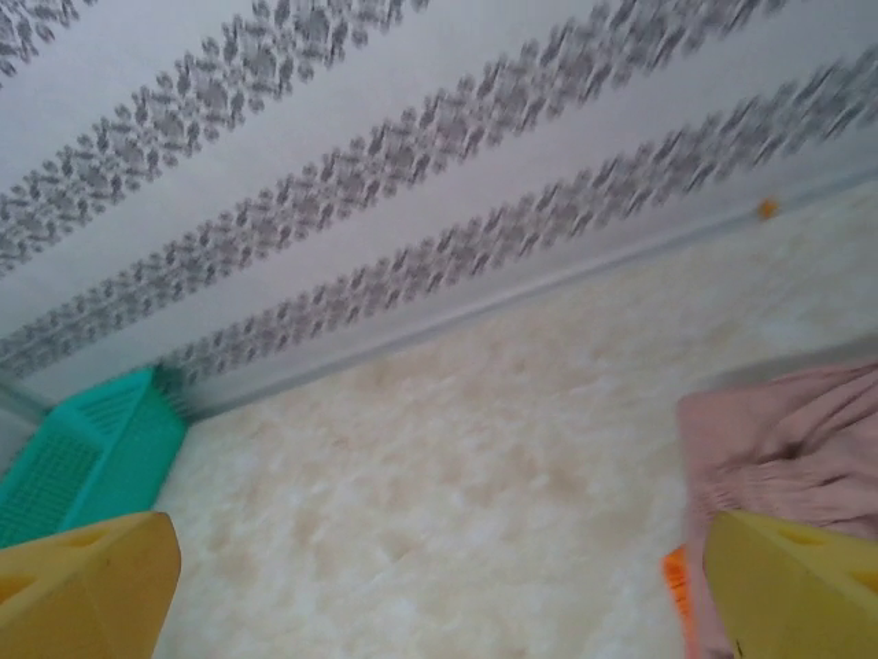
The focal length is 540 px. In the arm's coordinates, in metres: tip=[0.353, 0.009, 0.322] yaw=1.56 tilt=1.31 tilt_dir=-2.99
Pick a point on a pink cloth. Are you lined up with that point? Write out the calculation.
Pink cloth: pixel (782, 438)
Spot straight below the gripper: below the image
Gap right in the image ≈ 0.091 m
Gap up in the image ≈ 0.145 m
Image right, in the arm's axes = (cos(yaw), sin(yaw)) = (cos(1.56), sin(1.56)) = (0.011, 1.000)
Image up, in the arm's axes = (-sin(yaw), cos(yaw)) = (-1.000, 0.011)
Move = gap right × image right + gap up × image up = 0.091 × (0.011, 1.000) + 0.145 × (-1.000, 0.011) = (-0.144, 0.093) m
New position = tip + move = (0.353, 0.009) + (-0.144, 0.093) = (0.209, 0.102) m
Length of the move = √((-0.144)² + 0.093²) = 0.171 m
Lined up (within 0.02 m)? 0.171 ≥ 0.02, so no
